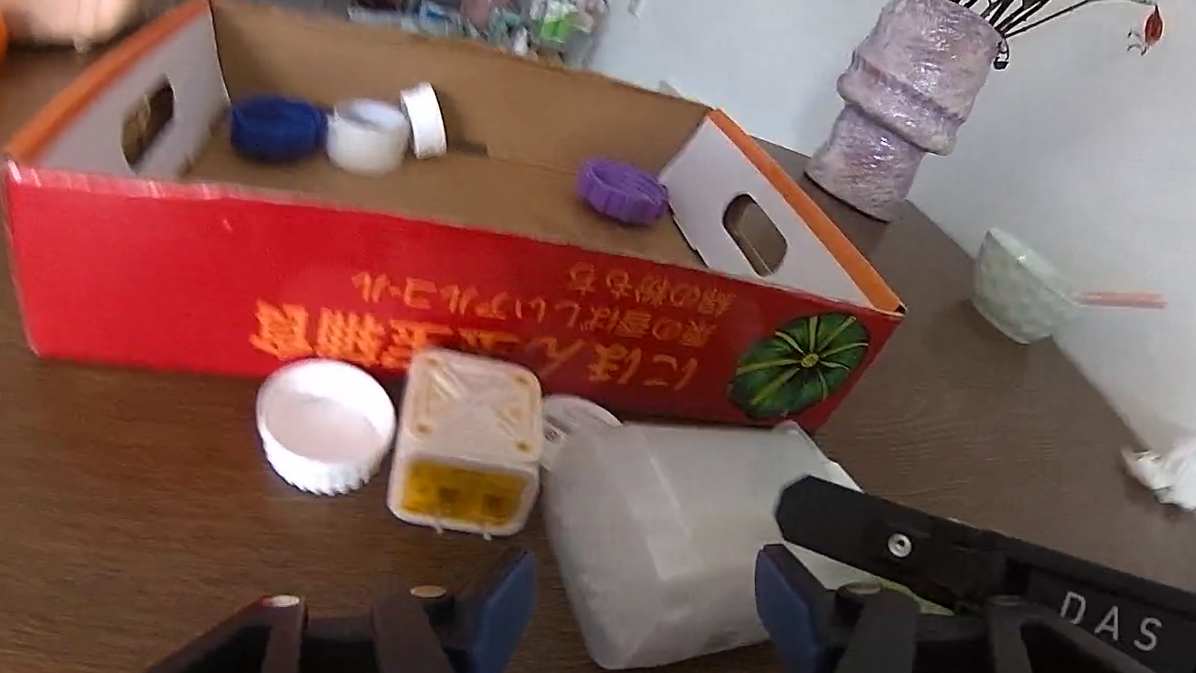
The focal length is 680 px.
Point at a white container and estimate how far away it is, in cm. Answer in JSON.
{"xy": [470, 432], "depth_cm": 17.5}
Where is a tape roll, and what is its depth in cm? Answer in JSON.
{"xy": [364, 130], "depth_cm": 30.0}
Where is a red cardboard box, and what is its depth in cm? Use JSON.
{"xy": [154, 249], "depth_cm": 14.7}
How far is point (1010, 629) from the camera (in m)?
0.082
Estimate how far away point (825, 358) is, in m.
0.263
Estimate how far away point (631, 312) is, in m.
0.217
